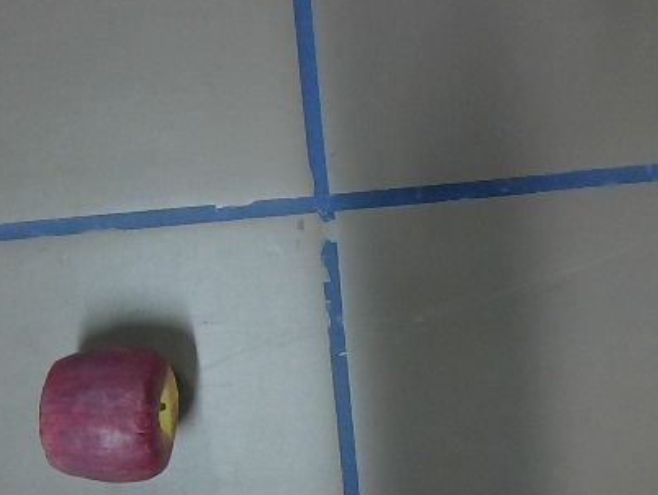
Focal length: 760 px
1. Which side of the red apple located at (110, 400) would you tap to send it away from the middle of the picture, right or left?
right
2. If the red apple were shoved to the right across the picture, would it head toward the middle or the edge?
the middle
